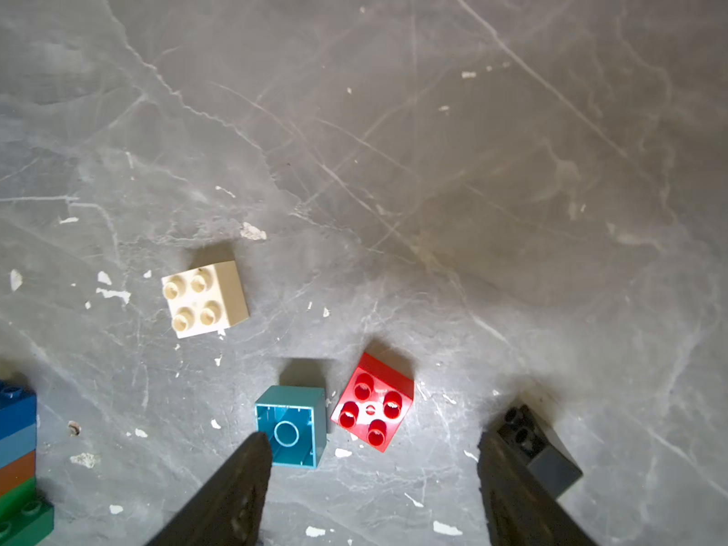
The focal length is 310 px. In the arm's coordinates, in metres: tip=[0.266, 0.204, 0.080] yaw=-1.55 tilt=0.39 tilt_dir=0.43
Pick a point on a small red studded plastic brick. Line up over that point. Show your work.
Small red studded plastic brick: pixel (374, 404)
Where the gripper would land: (391, 357)
Error right in the picture ~ -0.006 m
Error up in the picture ~ -0.016 m
Picture right, in the arm's axes = (cos(yaw), sin(yaw)) = (cos(-1.55), sin(-1.55)) = (0.021, -1.000)
Picture up, in the arm's axes = (-sin(yaw), cos(yaw)) = (1.000, 0.021)
Move = error right * picture right + error up * picture up = -0.006 * (0.021, -1.000) + (-0.016) * (1.000, 0.021) = (-0.016, 0.006) m
Goal = tip + move = (0.266, 0.204) + (-0.016, 0.006) = (0.250, 0.210) m
Length of the move = sqrt((-0.016)**2 + 0.006**2) = 0.017 m
Already lined up (within 0.02 m)? 0.017 < 0.02, so yes
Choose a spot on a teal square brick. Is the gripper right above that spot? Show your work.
Teal square brick: pixel (289, 408)
Where the gripper would land: (391, 357)
Error right in the picture ~ -0.055 m
Error up in the picture ~ -0.026 m
Picture right, in the arm's axes = (cos(yaw), sin(yaw)) = (cos(-1.55), sin(-1.55)) = (0.021, -1.000)
Picture up, in the arm's axes = (-sin(yaw), cos(yaw)) = (1.000, 0.021)
Move = error right * picture right + error up * picture up = -0.055 * (0.021, -1.000) + (-0.026) * (1.000, 0.021) = (-0.027, 0.054) m
Goal = tip + move = (0.266, 0.204) + (-0.027, 0.054) = (0.239, 0.258) m
Length of the move = sqrt((-0.027)**2 + 0.054**2) = 0.060 m
Lined up (within 0.02 m)? 0.060 >= 0.02, so no
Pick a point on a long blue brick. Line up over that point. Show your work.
Long blue brick: pixel (4, 417)
Where the gripper would land: (391, 357)
Error right in the picture ~ -0.237 m
Error up in the picture ~ -0.043 m
Picture right, in the arm's axes = (cos(yaw), sin(yaw)) = (cos(-1.55), sin(-1.55)) = (0.021, -1.000)
Picture up, in the arm's axes = (-sin(yaw), cos(yaw)) = (1.000, 0.021)
Move = error right * picture right + error up * picture up = -0.237 * (0.021, -1.000) + (-0.043) * (1.000, 0.021) = (-0.048, 0.236) m
Goal = tip + move = (0.266, 0.204) + (-0.048, 0.236) = (0.218, 0.440) m
Length of the move = sqrt((-0.048)**2 + 0.236**2) = 0.241 m
Already lined up (within 0.02 m)? 0.241 >= 0.02, so no
